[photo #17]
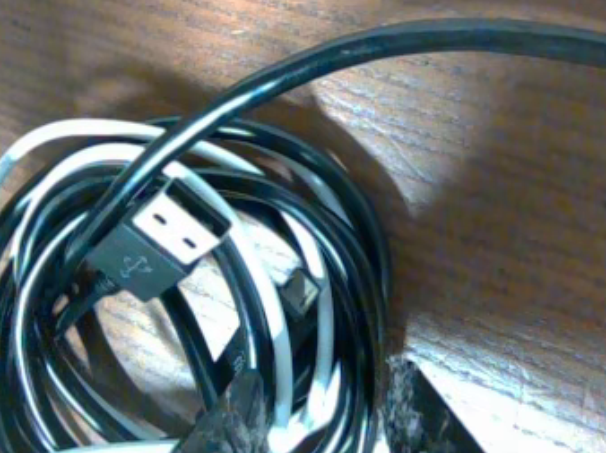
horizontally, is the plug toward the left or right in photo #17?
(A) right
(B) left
B

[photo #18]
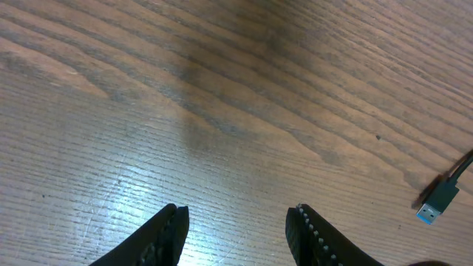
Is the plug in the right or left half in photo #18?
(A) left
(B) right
B

